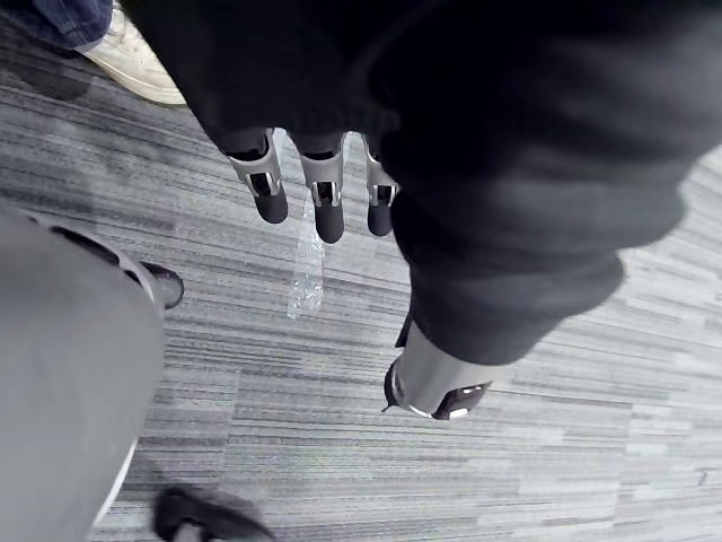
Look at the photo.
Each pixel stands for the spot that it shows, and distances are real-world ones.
How far off is point (678, 243) from point (502, 470)?
roughly 74.0 cm

How distant is point (159, 22) from point (625, 329)?
About 103.1 cm, straight-line.

What's nearer the camera in this picture, point (678, 243) or point (177, 193)?
Going with point (177, 193).

Give me the depth of point (625, 329).
I'd say 83.6 cm.

Could you estimate how far point (373, 111) is from the camera?
That's 7.3 cm.

